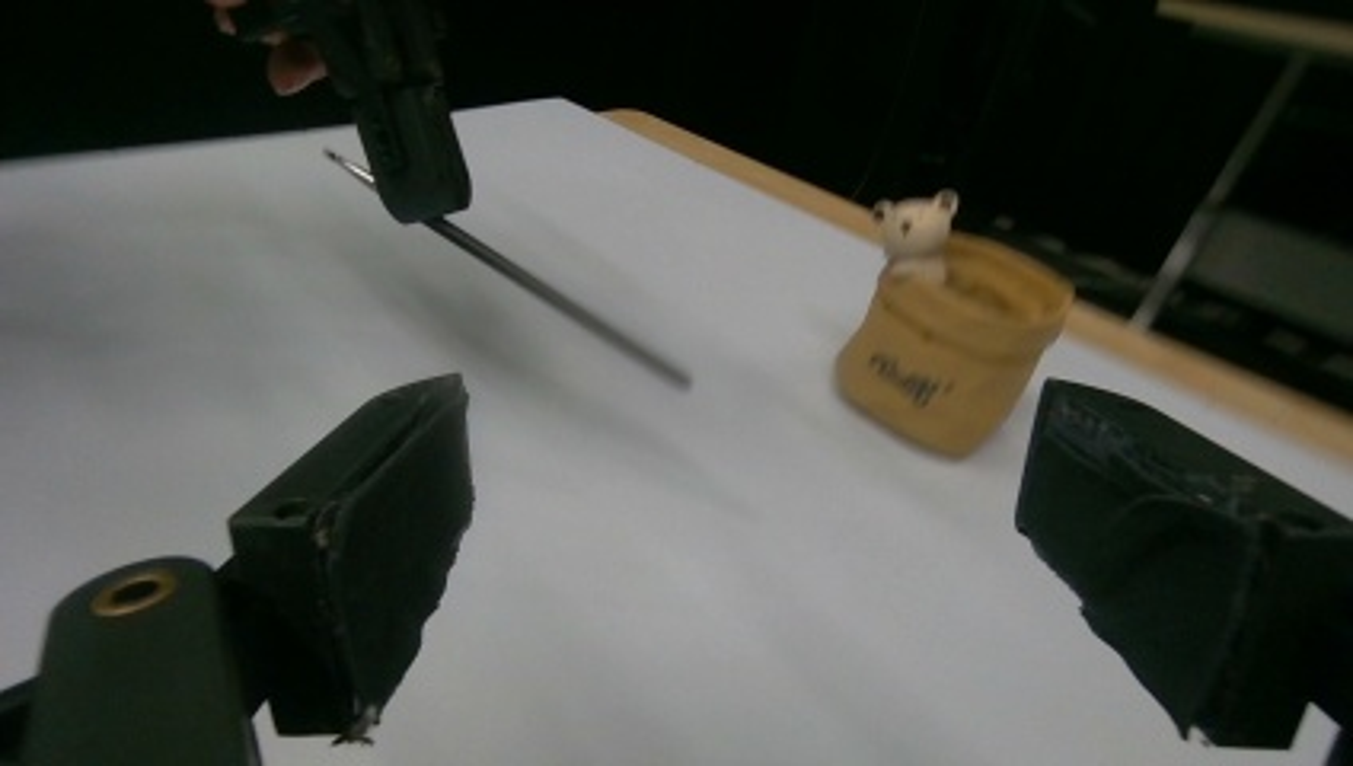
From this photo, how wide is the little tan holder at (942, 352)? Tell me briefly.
The span of the little tan holder at (942, 352) from edge to edge is 7.1 cm.

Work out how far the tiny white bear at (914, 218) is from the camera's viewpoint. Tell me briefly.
The tiny white bear at (914, 218) has a depth from the camera of 28.0 cm.

